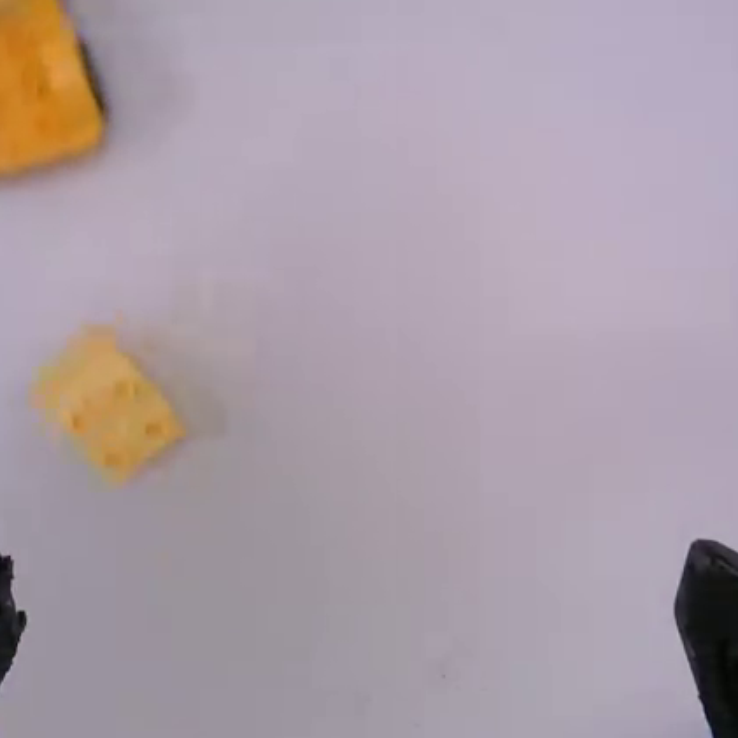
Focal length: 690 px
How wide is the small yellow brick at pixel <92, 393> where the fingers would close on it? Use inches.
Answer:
1.2
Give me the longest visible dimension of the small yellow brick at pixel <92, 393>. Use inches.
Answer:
1.9
